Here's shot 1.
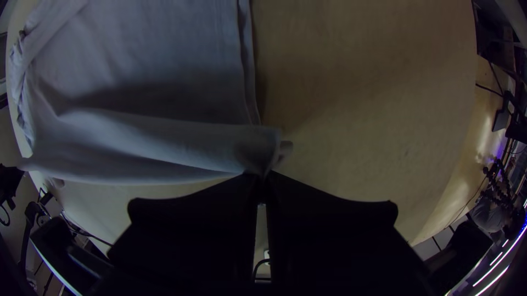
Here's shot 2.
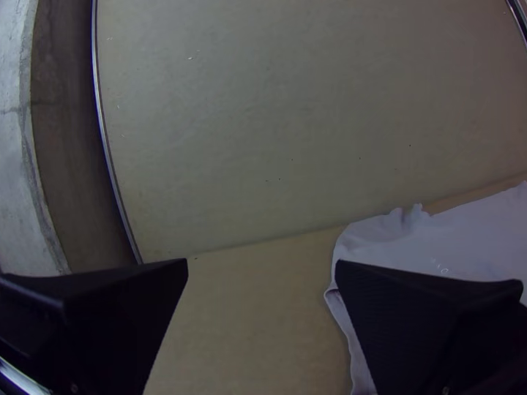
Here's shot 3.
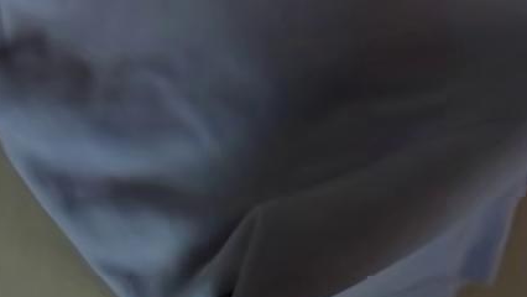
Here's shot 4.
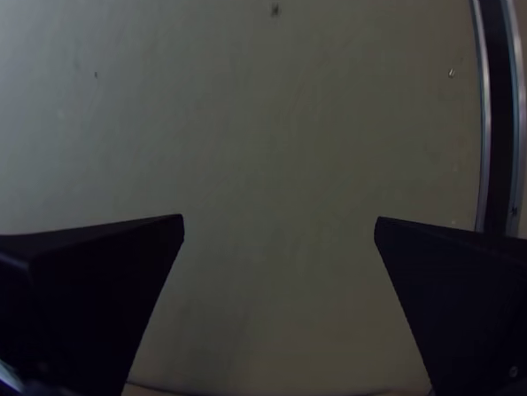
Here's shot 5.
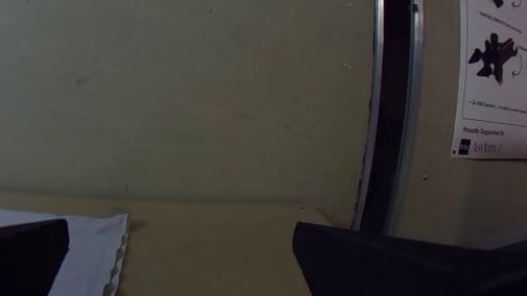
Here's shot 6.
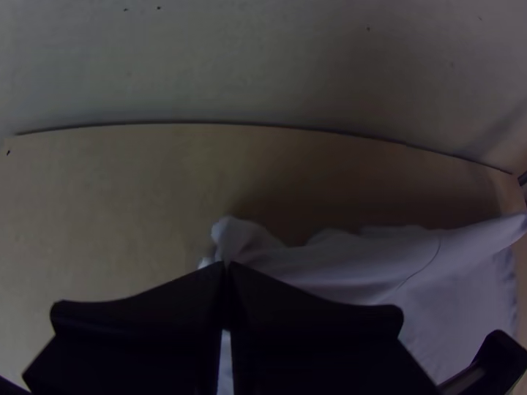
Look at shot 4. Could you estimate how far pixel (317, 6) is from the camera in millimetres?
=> 394 millimetres.
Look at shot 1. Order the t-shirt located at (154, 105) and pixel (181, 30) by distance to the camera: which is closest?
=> Pixel (181, 30).
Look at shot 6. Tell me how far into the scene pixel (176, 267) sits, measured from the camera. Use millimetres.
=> 213 millimetres.
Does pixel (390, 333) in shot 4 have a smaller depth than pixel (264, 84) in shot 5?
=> Yes.
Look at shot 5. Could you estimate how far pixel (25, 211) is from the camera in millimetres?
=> 415 millimetres.
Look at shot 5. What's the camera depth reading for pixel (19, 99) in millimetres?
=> 469 millimetres.
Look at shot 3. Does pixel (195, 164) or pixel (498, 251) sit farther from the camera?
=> Pixel (498, 251).
